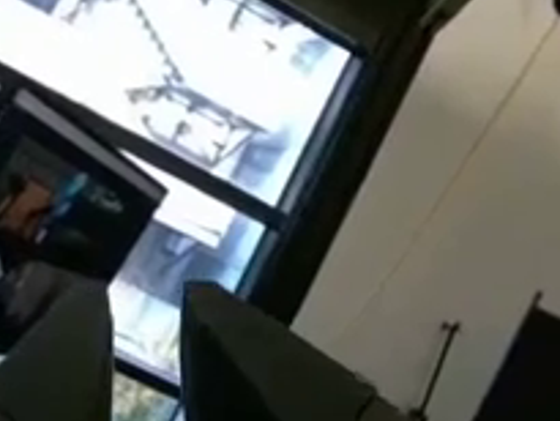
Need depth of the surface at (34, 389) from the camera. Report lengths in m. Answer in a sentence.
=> Seen from the camera, the surface at (34, 389) lies at a depth of 0.07 metres.
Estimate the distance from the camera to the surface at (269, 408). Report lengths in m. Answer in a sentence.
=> The surface at (269, 408) has a depth from the camera of 0.08 metres.
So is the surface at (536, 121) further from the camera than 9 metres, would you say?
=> no
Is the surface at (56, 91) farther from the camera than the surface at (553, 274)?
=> no
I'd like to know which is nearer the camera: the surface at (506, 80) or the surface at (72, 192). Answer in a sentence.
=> Looking at the surface at (506, 80) and the surface at (72, 192), the camera sits closer to the surface at (72, 192).
